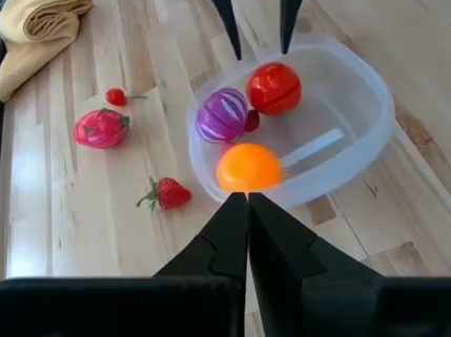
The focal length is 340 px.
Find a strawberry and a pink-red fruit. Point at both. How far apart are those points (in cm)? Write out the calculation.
Strawberry: at (168, 194), depth ≈ 34.2 cm
Pink-red fruit: at (101, 126), depth ≈ 39.5 cm
Difference in the image plane ≈ 11.3 cm
Depth difference = 39.5 − 34.2 = 5.3 cm
Straight-line distance = √(difference in the image plane² + depth difference²) = √(11.3² + 5.3²) = 12.5 cm
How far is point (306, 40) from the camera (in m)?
0.37
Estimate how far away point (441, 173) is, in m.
0.27
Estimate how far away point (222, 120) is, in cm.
30.6
